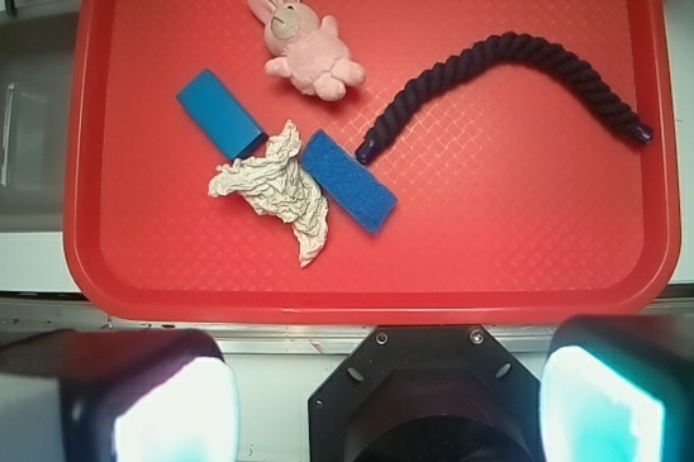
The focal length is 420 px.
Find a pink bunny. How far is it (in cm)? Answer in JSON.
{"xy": [307, 41], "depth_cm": 27.2}
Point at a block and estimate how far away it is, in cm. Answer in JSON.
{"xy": [220, 114], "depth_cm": 28.7}
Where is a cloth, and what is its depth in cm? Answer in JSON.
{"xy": [280, 187], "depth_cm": 26.3}
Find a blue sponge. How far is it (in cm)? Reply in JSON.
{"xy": [350, 179], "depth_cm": 27.8}
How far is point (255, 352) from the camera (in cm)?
29.2
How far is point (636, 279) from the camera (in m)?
0.280
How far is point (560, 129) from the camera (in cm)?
29.3
